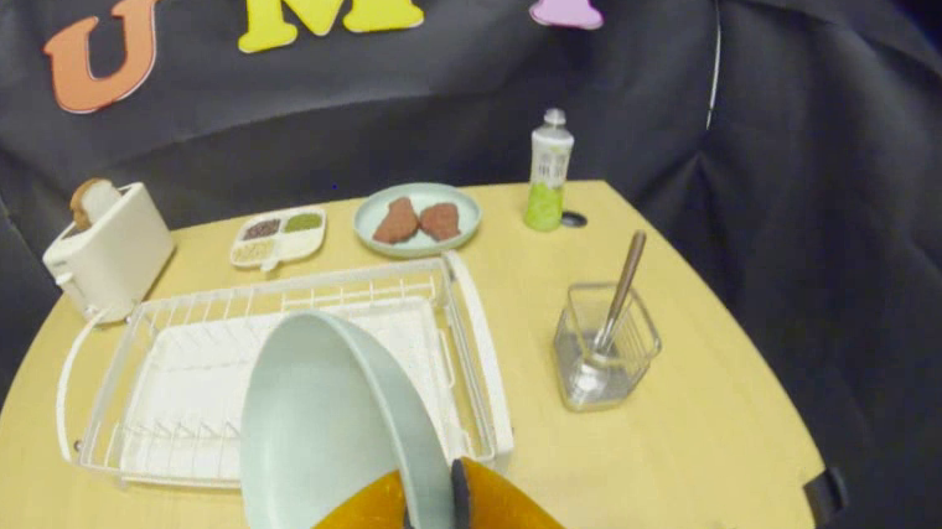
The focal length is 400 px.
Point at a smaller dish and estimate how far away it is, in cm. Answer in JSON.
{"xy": [283, 234], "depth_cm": 64.3}
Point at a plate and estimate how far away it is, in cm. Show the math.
Pixel: (425, 195)
Endpoints: (353, 225), (479, 215)
Size in the image = sqrt((479 - 353)^2 + (225 - 215)^2) = 126 px
Real size: about 21.3 cm
Depth = focal length * real size / size in the image = 400 * 21.3 / 126 = 67.6 cm
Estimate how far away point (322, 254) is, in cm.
61.3
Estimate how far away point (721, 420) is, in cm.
35.0
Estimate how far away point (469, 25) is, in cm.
57.2
